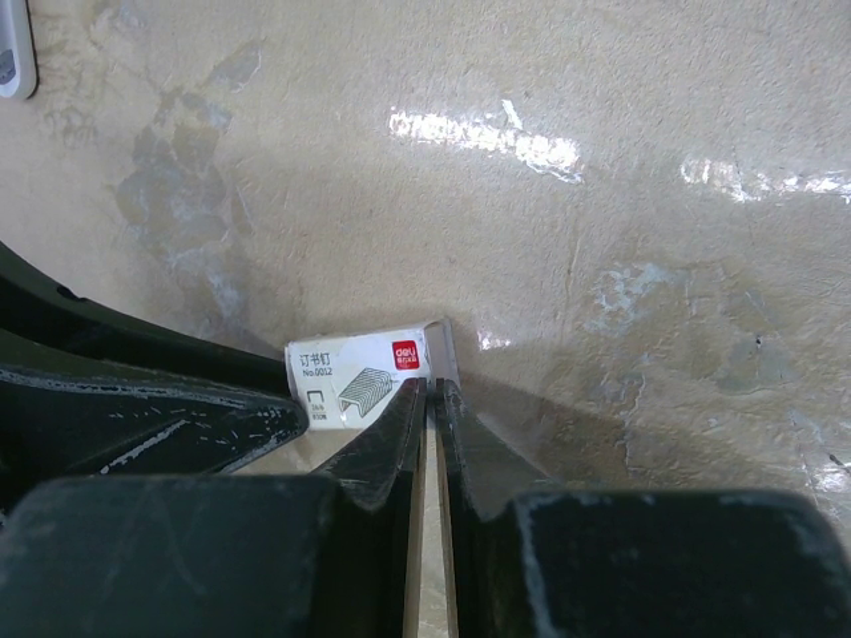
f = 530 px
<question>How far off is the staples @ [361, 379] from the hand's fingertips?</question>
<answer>About 2.5 centimetres</answer>
